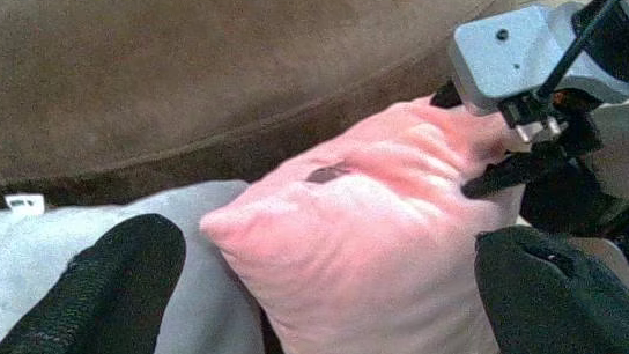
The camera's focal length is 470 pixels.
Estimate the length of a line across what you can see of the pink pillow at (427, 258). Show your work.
Actual size ≈ 21.3 cm
Edge pixels: (282, 342), (517, 207)
Size in the image = √((517 - 282)² + (342 - 207)²) = 271 px
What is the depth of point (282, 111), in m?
0.357
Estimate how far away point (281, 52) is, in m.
0.356
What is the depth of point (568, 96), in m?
0.256
